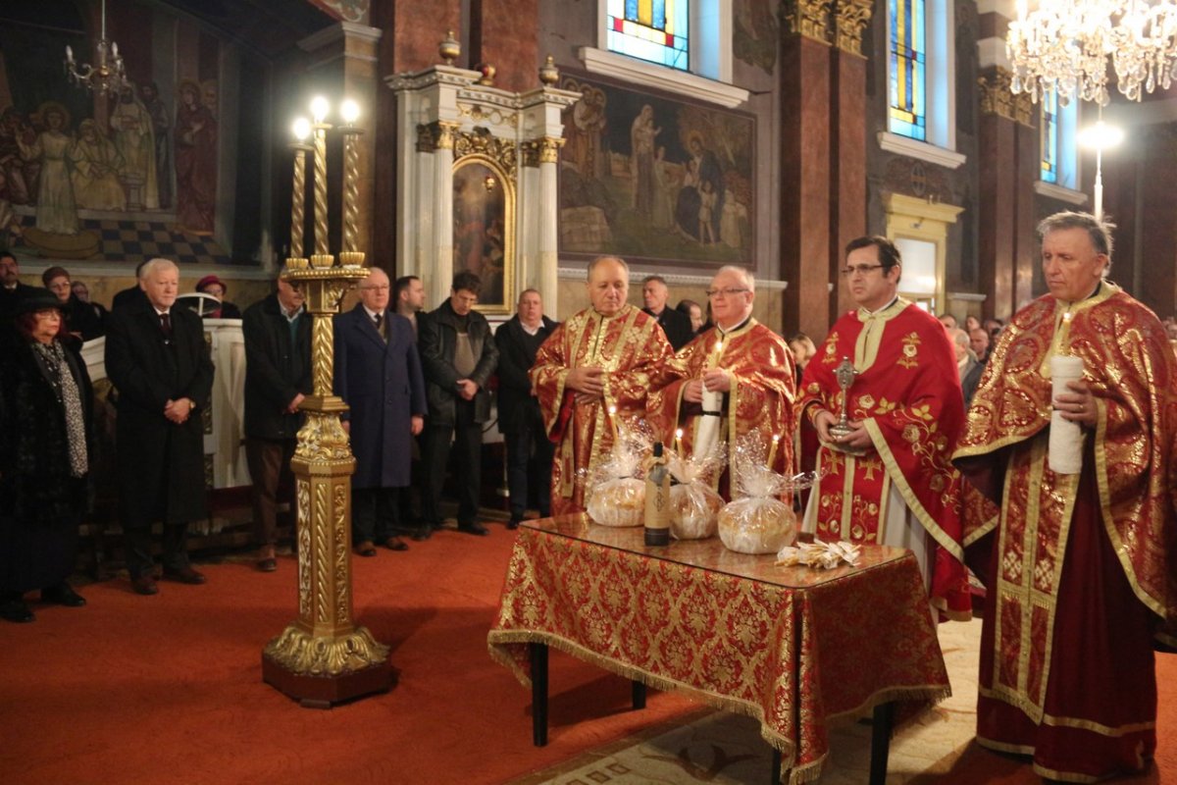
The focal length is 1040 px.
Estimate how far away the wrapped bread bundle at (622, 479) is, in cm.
358.0
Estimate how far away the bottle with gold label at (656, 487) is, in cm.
323.0
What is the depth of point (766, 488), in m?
3.16
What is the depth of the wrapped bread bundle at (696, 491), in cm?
337.1
